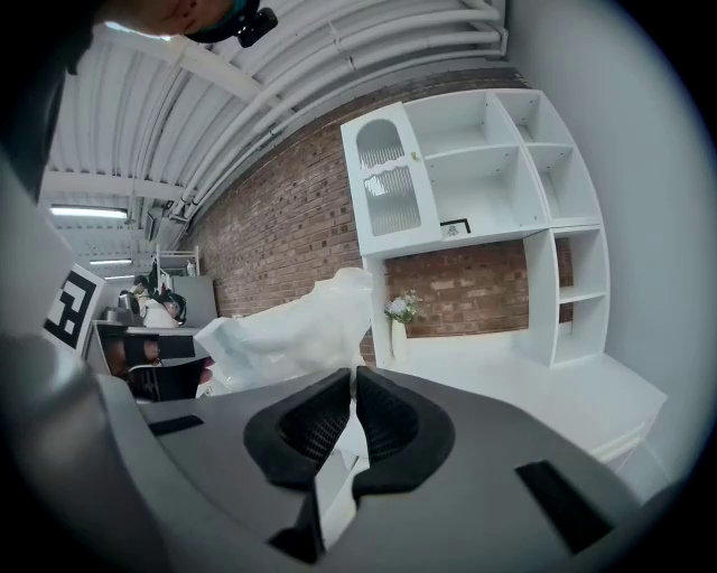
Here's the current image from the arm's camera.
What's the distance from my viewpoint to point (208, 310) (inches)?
62.8 inches

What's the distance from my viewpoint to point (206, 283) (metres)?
1.609 metres

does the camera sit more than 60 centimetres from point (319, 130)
yes

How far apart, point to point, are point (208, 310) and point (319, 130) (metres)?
2.168 metres

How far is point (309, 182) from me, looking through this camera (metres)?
1.077 metres

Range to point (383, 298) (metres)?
0.788 metres

